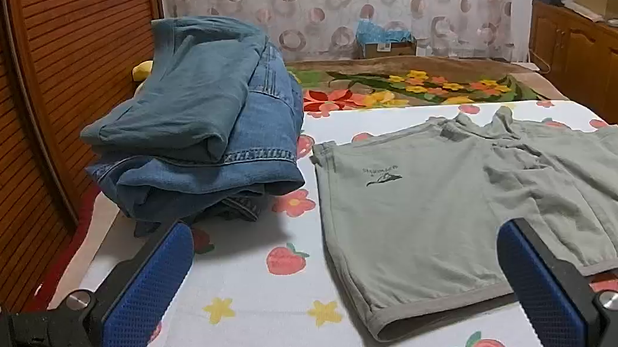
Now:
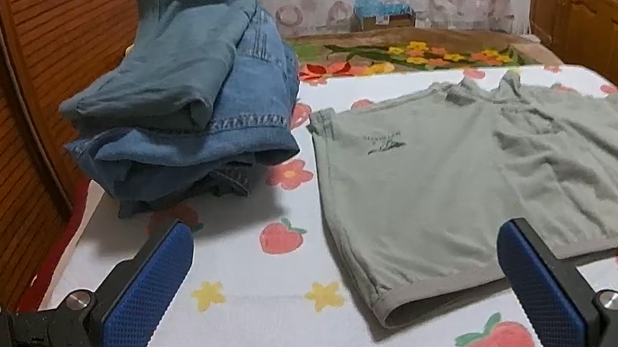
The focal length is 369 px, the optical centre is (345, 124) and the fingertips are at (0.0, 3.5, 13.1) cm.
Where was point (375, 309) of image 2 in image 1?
[369, 325]
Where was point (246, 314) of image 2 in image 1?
[254, 326]
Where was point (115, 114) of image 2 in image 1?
[136, 143]
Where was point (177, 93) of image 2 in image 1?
[195, 128]
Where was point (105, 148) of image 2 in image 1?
[127, 173]
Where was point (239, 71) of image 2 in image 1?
[250, 108]
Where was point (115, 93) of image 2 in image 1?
[135, 123]
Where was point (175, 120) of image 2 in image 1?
[192, 152]
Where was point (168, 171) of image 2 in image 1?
[185, 198]
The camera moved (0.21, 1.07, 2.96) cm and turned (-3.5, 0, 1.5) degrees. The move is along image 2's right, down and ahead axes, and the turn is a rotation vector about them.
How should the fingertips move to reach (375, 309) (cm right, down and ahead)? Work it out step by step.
Match in image 1: (369, 325)
Lens distortion: too large to triangulate
Depth ≈ 19.5 cm
Right of the camera ≈ 1.8 cm
Down from the camera ≈ 10.8 cm
From the fingertips = (right, down, depth) - fingertips = (1.8, 10.8, 19.5) - (0.0, 3.5, 13.1) = (1.8, 7.3, 6.4) cm
Would the fingertips close on that exact spot? no
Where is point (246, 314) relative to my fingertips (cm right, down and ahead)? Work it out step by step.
Match in image 1: (254, 326)
Lens distortion: large, but it has little effect on this depth
With the camera's turn undone = (254, 326) rotated by (3.5, 0, -1.5) degrees = (262, 300)
Disparity in x = 262 - 246 = 16 px
Pixels from centre = 262 - 345 = -83 px
Depth = (focal length × move right - pixels from centre × move ahead) / disparity = (369 × 0.21 - (-83) × 2.96) / 16 = (77.49 - (-245.68)) / 16 = 323.17 / 16 = 20.2 cm
Right of the camera ≈ -6.2 cm
Down from the camera ≈ 11.8 cm
From the fingertips = (right, down, depth) - fingertips = (-6.2, 11.8, 20.2) - (0.0, 3.5, 13.1) = (-6.2, 8.3, 7.1) cm
Would the fingertips close on that exact spot? no
